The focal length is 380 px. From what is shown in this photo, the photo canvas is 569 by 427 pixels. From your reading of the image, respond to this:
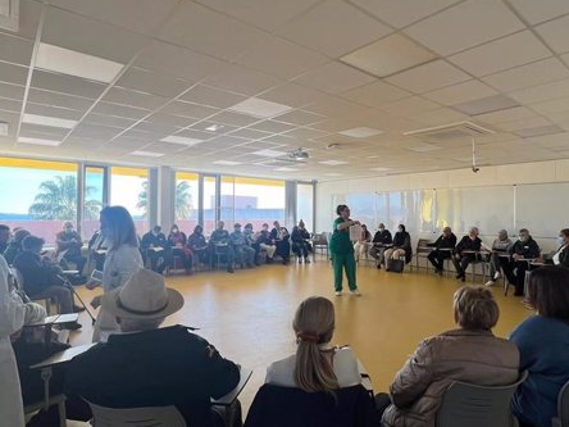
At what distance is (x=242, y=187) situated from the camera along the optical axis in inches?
541

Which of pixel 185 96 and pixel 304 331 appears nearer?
pixel 304 331

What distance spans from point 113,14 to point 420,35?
2.29m

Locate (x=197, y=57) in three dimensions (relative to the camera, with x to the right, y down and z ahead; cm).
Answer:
(-76, -141, 346)

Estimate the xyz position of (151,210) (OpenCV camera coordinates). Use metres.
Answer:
(-3.86, -0.07, 11.46)

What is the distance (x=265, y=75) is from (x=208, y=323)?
3328 mm

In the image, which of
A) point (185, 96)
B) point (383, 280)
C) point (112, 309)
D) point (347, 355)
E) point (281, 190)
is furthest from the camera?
point (281, 190)

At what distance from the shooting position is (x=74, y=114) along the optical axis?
18.5 feet

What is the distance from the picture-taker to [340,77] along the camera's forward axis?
150 inches

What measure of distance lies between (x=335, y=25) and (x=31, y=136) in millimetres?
6672

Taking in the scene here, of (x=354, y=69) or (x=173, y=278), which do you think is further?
(x=173, y=278)

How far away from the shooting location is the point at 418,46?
3091 mm

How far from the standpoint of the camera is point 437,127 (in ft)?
18.9

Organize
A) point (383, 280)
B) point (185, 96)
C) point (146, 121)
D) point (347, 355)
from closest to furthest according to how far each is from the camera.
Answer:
point (347, 355), point (185, 96), point (146, 121), point (383, 280)

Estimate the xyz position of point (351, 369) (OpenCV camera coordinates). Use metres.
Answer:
(0.25, 0.58, 1.38)

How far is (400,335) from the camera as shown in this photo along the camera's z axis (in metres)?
4.52

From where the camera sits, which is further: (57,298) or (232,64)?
(57,298)

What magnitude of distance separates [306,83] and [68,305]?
4.14 meters

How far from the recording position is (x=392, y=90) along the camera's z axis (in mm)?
4158

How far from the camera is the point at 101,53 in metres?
3.46

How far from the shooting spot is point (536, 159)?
8583 millimetres

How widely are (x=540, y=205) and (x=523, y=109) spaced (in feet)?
17.6

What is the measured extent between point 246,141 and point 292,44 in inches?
167
